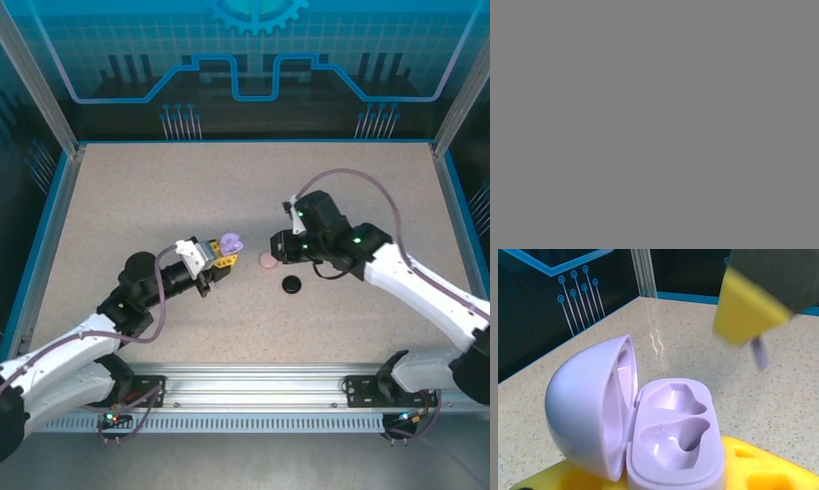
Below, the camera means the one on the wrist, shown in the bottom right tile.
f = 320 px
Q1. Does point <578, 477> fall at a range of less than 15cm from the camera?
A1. Yes.

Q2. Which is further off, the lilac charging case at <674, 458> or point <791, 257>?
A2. point <791, 257>

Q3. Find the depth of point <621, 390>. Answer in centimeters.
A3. Close to 8.0cm.

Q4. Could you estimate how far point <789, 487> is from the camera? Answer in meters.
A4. I'd estimate 0.065m.

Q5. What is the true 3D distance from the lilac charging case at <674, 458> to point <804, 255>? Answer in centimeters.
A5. Somewhere around 10.2cm.

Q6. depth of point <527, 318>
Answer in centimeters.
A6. 65.4cm or so.

